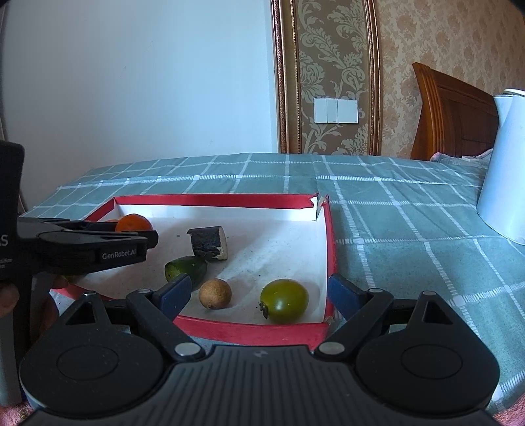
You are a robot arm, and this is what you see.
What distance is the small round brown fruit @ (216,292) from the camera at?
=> about 7.3 inches
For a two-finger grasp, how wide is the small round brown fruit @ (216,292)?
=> about 1.0 inches
